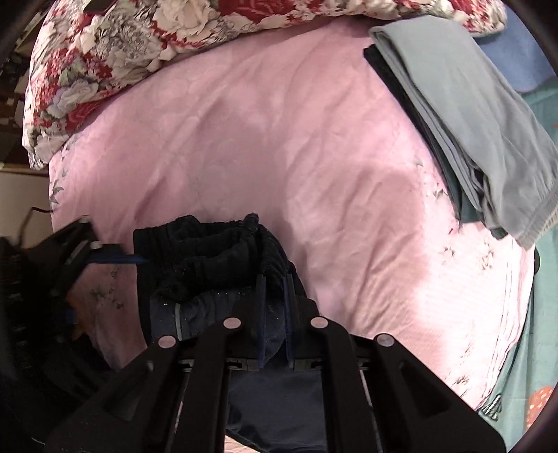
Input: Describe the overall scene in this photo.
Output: A gripper with dark fingers reaches over a pink, floral-patterned sheet, where a rumpled piece of black clothing lies. Folded grey and dark fabric sits at the upper right, and a bundle of red and white floral fabric runs along the top.
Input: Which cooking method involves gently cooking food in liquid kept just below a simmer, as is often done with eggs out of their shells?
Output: Poaching
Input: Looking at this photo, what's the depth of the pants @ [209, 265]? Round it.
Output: ~17cm
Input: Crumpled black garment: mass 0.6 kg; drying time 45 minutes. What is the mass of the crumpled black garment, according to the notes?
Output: 0.6 kg
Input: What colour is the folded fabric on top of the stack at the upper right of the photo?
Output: Grey
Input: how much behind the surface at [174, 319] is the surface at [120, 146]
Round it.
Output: ~7cm
